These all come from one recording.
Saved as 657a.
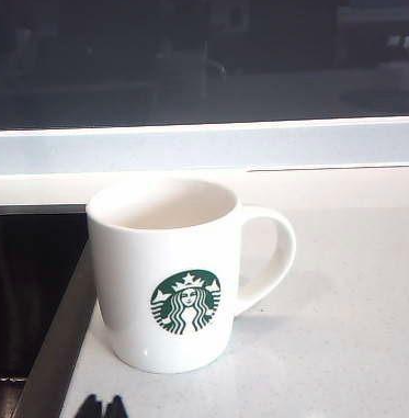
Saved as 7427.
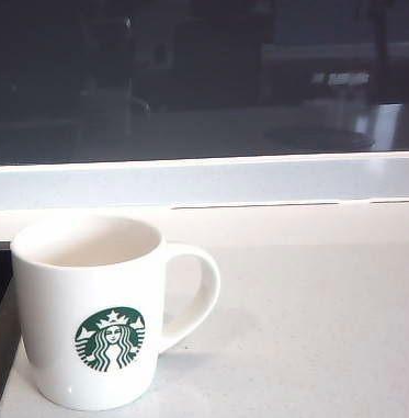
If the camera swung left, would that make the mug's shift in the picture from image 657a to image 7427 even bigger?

No

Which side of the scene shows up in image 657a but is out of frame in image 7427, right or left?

Left

